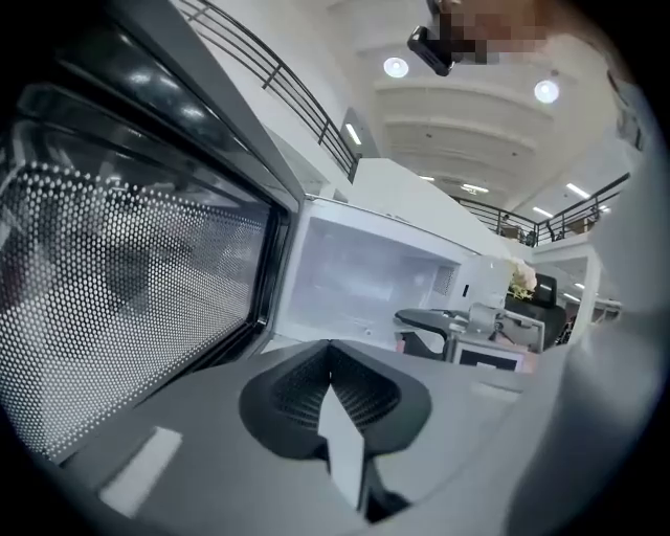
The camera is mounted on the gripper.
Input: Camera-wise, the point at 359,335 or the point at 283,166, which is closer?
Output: point at 283,166
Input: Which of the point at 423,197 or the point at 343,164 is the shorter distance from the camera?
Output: point at 423,197
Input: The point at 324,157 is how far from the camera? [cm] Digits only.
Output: 277.1
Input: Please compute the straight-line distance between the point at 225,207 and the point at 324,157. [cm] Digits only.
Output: 341.8
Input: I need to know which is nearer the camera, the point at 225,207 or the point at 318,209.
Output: point at 225,207
